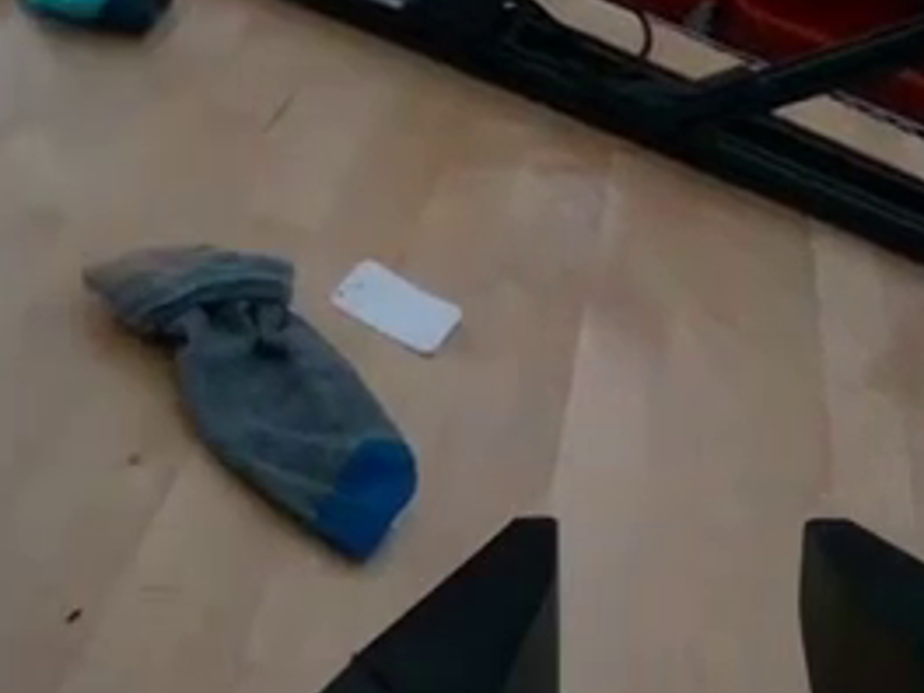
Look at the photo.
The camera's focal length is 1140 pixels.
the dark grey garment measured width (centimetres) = 5.7
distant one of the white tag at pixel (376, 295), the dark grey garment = white tag
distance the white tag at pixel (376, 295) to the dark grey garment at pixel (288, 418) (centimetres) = 10.0
